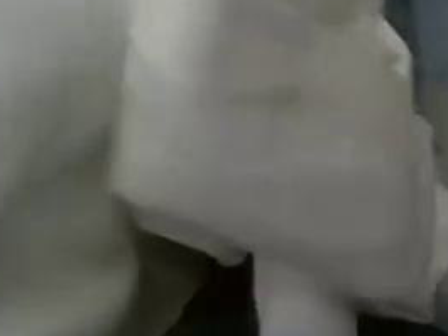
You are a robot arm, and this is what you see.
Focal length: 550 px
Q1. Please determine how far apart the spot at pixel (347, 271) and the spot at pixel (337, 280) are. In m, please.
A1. 0.004 m

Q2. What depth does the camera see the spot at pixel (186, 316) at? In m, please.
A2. 0.073 m

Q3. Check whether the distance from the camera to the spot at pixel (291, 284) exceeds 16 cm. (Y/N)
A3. N

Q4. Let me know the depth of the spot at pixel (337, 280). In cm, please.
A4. 8.4 cm

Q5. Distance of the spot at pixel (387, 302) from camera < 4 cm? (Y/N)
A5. N

